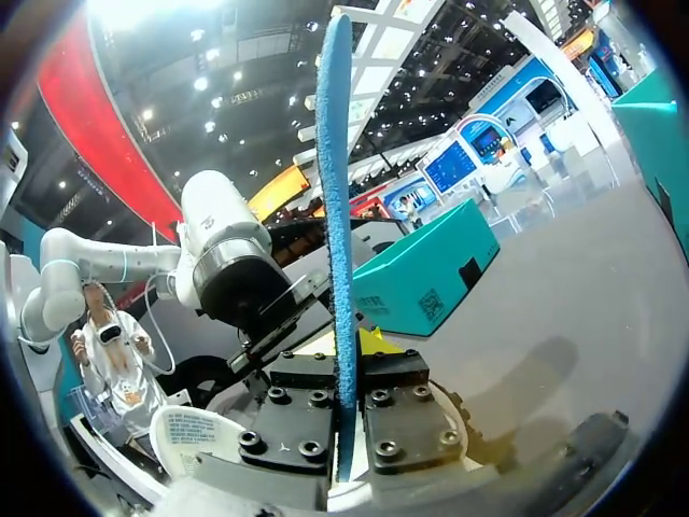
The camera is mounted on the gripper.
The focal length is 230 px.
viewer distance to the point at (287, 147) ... 6.25 m
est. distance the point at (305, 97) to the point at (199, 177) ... 6.17 m
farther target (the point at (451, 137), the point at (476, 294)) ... the point at (451, 137)
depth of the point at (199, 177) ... 0.29 m
